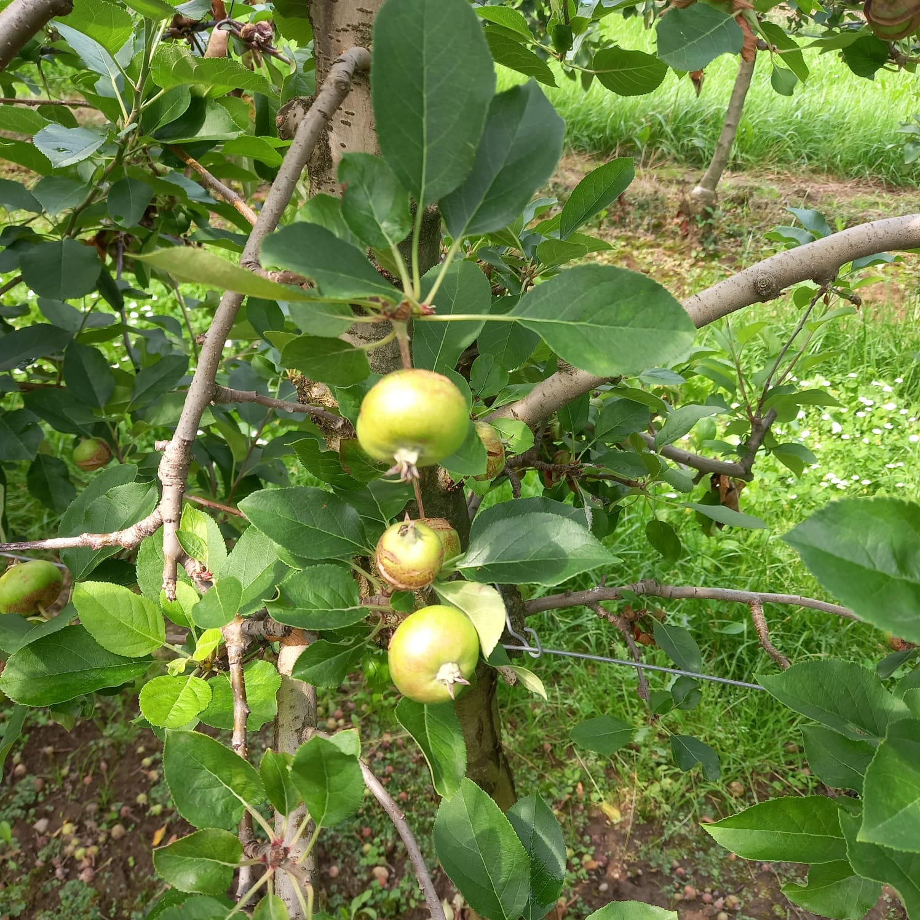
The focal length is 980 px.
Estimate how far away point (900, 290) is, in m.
2.402
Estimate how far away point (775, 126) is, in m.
2.992
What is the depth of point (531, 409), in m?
0.621
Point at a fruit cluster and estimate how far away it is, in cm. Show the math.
Pixel: (425, 543)
Endpoints: (414, 369), (433, 700)
Apparent size = sqrt((433 - 414)^2 + (700 - 369)^2) = 332 px
True size ≈ 13.8 cm
Depth = focal length * true size / apparent size = 980 * 13.8 / 332 = 40.7 cm
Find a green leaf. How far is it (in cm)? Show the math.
Pixel: (219, 273)
Endpoints: (133, 257), (315, 299)
Apparent size = sqrt((315 - 133)^2 + (299 - 257)^2) = 187 px
True size ≈ 6.3 cm
Depth = focal length * true size / apparent size = 980 * 6.3 / 187 = 33.0 cm
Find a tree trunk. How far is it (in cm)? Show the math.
Pixel: (725, 140)
Endpoints: (701, 208), (751, 61)
Apparent size = sqrt((751 - 701)^2 + (208 - 61)^2) = 155 px
True size ≈ 37.9 cm
Depth = focal length * true size / apparent size = 980 * 37.9 / 155 = 239.6 cm
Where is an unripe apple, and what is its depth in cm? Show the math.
Pixel: (412, 419)
Endpoints: (358, 436), (465, 404)
Apparent size = sqrt((465 - 358)^2 + (436 - 404)^2) = 112 px
True size ≈ 4.1 cm
Depth = focal length * true size / apparent size = 980 * 4.1 / 112 = 35.9 cm
